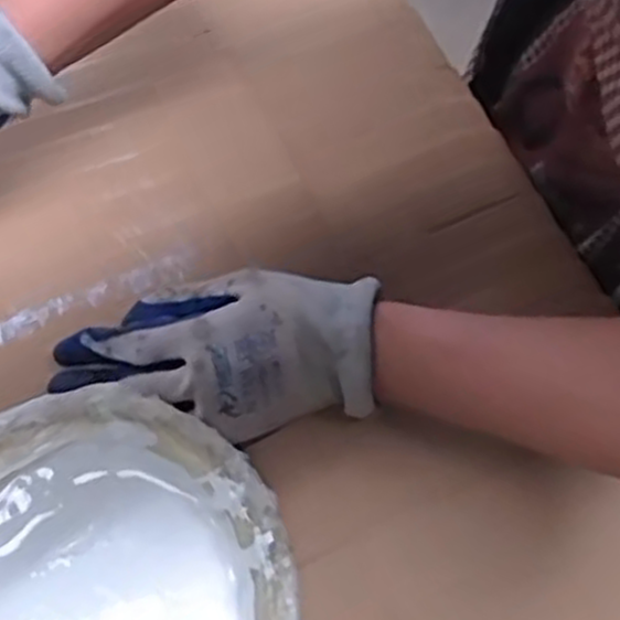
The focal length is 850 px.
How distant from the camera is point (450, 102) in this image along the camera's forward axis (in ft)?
1.934

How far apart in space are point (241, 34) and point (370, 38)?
0.095 m

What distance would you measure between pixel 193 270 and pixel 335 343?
4.04 inches

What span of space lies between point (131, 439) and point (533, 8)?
0.387m

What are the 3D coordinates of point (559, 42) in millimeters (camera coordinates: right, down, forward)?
(159, -173, 545)

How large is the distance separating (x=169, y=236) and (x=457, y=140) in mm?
212

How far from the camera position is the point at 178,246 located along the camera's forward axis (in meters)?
0.497

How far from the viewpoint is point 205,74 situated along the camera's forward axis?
0.545 meters

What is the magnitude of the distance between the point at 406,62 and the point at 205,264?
22.2 centimetres

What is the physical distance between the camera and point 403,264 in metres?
0.538

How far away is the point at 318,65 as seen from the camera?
57.7cm

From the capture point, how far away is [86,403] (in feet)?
1.320

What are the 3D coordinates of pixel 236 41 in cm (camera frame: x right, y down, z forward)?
(-5.0, -18.3, 55.9)

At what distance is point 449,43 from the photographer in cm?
149.8

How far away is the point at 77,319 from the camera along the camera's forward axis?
47.7cm

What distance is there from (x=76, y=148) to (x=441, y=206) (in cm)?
23.6

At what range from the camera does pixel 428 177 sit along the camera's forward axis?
559 millimetres

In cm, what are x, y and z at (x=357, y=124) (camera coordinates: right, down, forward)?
(3.1, -12.6, 56.6)
